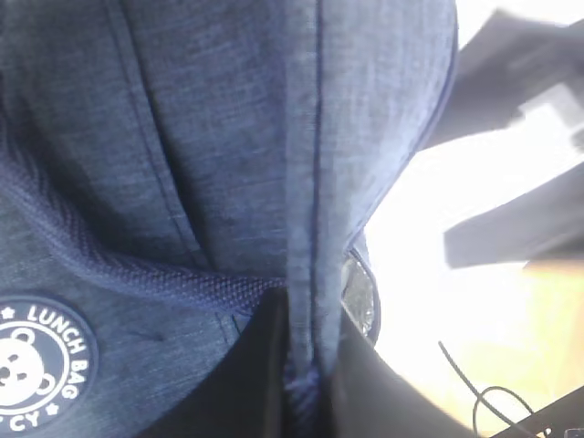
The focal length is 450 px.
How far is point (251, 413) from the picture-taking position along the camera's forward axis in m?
0.067

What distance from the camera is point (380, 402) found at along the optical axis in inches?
2.73

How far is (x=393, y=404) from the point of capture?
0.069 meters

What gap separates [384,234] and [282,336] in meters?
0.276

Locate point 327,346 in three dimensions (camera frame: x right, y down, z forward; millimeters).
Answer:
(7, 28, 88)

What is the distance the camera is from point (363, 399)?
7.1cm

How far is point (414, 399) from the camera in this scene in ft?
0.232

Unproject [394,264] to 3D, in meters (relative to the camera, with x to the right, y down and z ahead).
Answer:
(0.083, 0.049, 0.365)

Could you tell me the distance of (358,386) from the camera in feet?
0.244

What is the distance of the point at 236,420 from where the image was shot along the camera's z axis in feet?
0.213

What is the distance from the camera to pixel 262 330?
0.308 feet

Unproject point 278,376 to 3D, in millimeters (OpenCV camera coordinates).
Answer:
(-2, 30, 79)

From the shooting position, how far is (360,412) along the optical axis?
2.62 inches

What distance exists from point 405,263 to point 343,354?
11.79 inches
